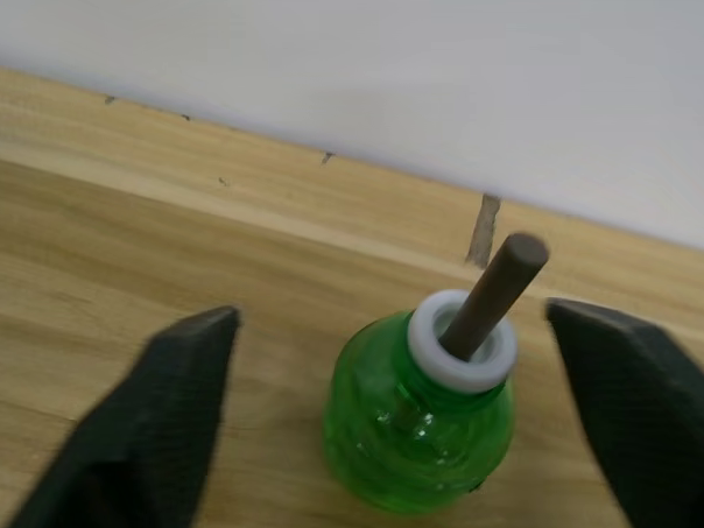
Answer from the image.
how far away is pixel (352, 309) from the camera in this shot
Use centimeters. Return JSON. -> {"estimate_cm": 15.9}
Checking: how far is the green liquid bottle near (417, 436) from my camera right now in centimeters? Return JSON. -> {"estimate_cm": 9.5}
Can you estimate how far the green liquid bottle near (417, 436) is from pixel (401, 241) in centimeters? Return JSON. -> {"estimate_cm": 10.0}
